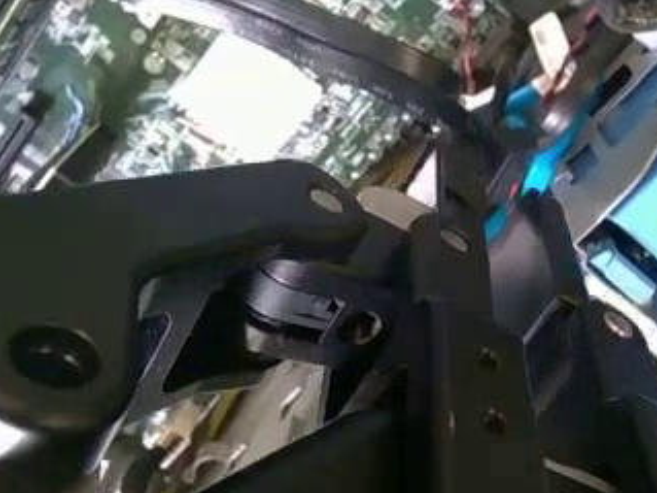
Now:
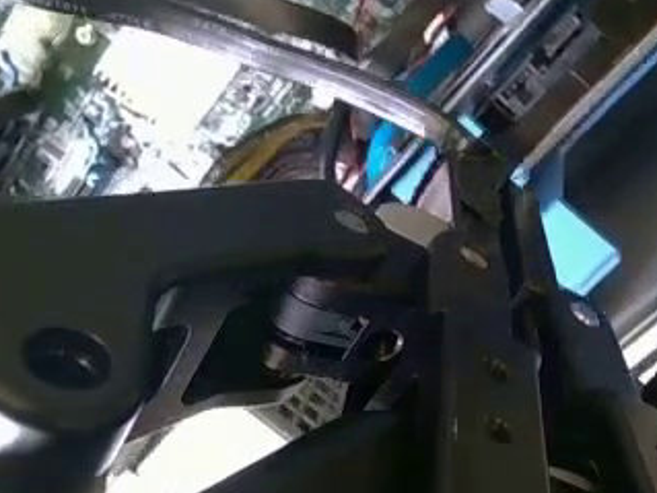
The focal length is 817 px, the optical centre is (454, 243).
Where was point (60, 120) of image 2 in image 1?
[122, 151]
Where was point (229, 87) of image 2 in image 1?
[312, 110]
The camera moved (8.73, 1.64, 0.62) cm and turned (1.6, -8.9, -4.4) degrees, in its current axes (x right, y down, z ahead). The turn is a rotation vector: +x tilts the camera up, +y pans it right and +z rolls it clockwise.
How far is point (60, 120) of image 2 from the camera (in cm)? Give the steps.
In image 1: (122, 151)
Lens distortion: small
Corrected for the turn = (122, 151) rotated by (-1.6, 8.9, 4.4) degrees = (269, 159)
Parallax in x = 269 - 60 = 209 px
Pixels from centre = 269 - 454 = -185 px
Depth = (focal length * move right - pixels from centre * move ahead) / parallax = (817 * 8.73 - (-185) * 0.62) / 209 = (7132.41 - (-114.7)) / 209 = 7247.11 / 209 = 34.7 cm
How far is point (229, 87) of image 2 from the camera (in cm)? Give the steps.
In image 1: (312, 110)
Lens distortion: small
Corrected for the turn = (312, 110) rotated by (-1.6, 8.9, 4.4) degrees = (450, 130)
Parallax in x = 450 - 229 = 221 px
Pixels from centre = 450 - 454 = -4 px
Depth = (focal length * move right - pixels from centre * move ahead) / parallax = (817 * 8.73 - (-4) * 0.62) / 221 = (7132.41 - (-2.48)) / 221 = 7134.89 / 221 = 32.3 cm
